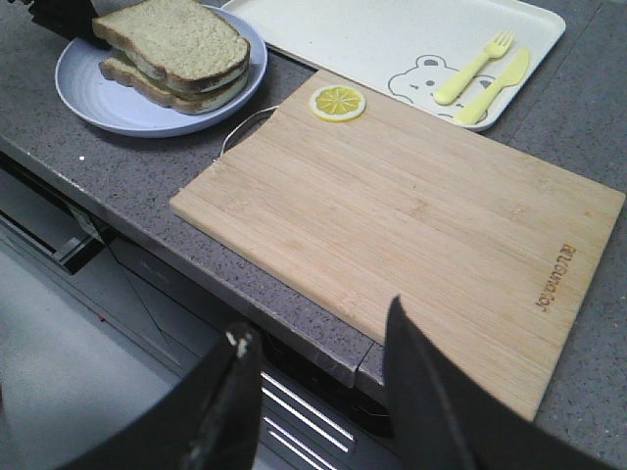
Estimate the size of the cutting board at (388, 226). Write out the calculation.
Actual size ~ 32.5 cm
Opposite edges: (223, 156), (578, 307)
Size in the image = sqrt((578 - 223)**2 + (307 - 156)**2) = 386 px
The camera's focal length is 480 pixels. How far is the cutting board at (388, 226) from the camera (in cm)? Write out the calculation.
Depth = focal length * actual size / size in the image = 480 * 32.5 / 386 = 40.4 cm
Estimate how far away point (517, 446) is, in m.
0.067
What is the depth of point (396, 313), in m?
0.109
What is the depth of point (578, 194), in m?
0.427
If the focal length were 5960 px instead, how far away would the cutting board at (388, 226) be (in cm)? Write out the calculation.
Depth = focal length * actual size / size in the image = 5960 * 32.5 / 386 = 501.8 cm
